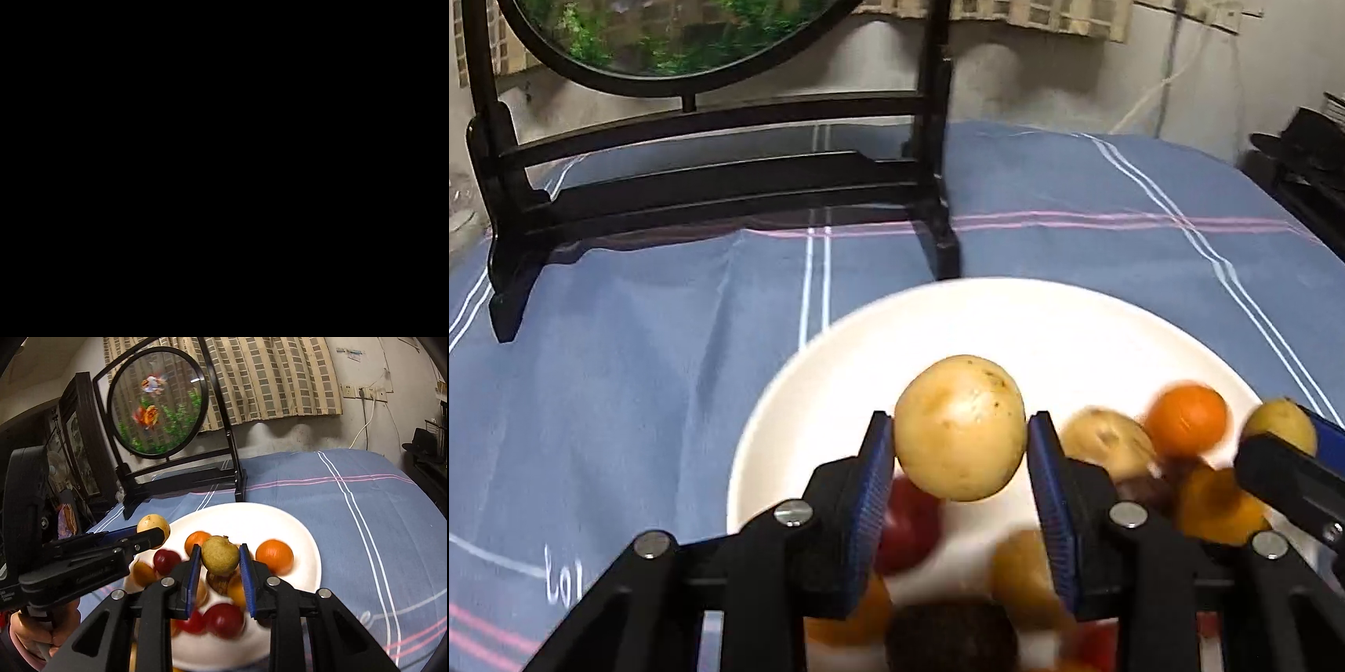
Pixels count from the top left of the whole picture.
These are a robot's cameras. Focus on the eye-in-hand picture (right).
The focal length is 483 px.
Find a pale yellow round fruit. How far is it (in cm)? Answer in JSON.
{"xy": [960, 427], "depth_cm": 10.9}
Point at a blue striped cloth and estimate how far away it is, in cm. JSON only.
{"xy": [605, 352], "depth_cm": 23.1}
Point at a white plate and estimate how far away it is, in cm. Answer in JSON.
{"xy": [1021, 335], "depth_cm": 26.7}
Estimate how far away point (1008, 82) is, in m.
0.96
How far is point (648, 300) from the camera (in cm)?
26.9
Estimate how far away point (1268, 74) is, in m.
1.02
